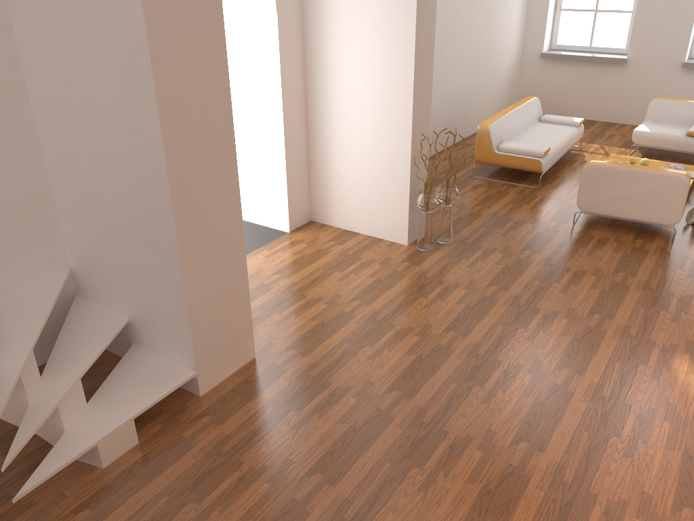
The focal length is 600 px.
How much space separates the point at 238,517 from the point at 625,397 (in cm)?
235

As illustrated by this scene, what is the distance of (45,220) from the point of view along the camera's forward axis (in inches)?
147

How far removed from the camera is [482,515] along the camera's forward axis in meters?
2.85

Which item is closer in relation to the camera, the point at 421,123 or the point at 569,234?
the point at 421,123

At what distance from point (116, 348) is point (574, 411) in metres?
2.93

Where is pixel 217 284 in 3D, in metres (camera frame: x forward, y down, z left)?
(3.54, 0.14, 0.76)

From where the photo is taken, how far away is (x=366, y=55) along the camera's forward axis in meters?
5.08

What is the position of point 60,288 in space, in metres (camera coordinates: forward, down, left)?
(3.72, 0.17, 1.77)

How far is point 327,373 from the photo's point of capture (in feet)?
12.6

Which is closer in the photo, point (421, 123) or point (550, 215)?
point (421, 123)

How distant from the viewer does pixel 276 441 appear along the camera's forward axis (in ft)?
10.8

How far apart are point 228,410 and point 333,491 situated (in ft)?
2.88

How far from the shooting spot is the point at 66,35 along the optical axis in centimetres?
307

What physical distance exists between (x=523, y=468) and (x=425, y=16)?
349cm

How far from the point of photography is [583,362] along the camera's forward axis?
3.93 metres

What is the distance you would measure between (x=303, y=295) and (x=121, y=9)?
255 cm

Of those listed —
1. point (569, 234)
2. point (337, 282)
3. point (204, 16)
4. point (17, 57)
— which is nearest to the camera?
point (204, 16)

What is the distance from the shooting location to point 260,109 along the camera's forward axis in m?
5.50

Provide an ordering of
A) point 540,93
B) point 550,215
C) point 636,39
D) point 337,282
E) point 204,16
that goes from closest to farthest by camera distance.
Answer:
point 204,16 < point 337,282 < point 550,215 < point 636,39 < point 540,93

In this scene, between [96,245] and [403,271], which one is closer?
[96,245]

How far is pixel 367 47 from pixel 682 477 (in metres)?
3.83

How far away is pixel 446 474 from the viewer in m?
3.08

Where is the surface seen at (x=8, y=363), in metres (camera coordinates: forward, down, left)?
(3.02, 0.52, 1.70)
